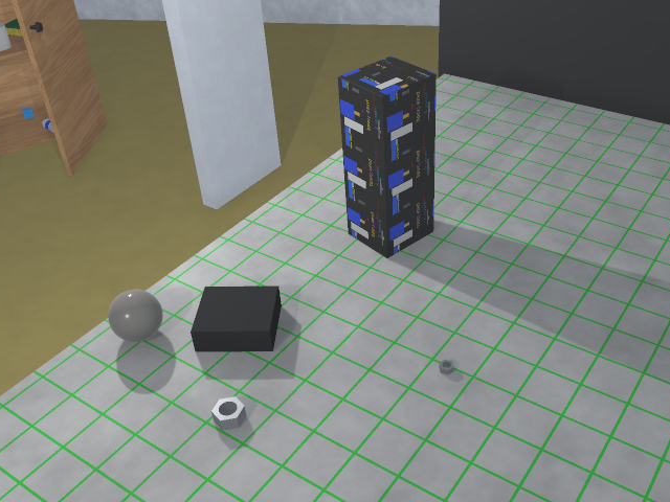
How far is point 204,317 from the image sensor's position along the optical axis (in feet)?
2.48

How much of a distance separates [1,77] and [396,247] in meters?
2.18

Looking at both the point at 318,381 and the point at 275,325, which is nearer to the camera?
the point at 318,381

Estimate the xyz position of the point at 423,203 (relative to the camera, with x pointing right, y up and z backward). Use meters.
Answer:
(0.102, 0.055, -0.858)

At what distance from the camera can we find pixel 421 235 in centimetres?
88.3

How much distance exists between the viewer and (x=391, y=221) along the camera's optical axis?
32.81 inches

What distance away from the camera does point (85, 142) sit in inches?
94.78

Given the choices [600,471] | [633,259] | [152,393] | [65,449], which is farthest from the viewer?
[633,259]

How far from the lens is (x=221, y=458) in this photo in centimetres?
64.9

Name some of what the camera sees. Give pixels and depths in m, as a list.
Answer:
- box (237, 319): 0.750 m
- nut (225, 408): 0.687 m
- ball (135, 315): 0.742 m

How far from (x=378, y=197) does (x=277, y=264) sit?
0.469 ft

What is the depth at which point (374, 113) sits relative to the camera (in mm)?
761

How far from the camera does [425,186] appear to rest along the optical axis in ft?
2.78

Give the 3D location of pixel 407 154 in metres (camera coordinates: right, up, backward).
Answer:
(0.078, 0.104, -0.802)

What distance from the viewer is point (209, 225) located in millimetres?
2056

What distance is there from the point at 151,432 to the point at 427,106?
42.6 centimetres

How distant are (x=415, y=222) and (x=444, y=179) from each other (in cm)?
15.2

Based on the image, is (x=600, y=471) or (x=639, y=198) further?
(x=639, y=198)
